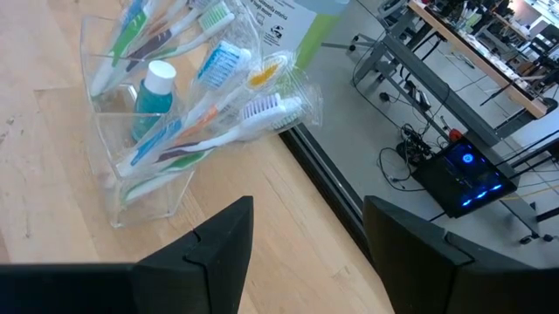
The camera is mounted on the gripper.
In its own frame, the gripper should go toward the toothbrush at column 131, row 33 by 13.5 cm to the left and 7.2 cm up.
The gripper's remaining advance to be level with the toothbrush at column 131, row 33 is 15.8 cm.
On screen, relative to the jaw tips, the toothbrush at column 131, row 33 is higher.
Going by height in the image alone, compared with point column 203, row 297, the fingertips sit higher.
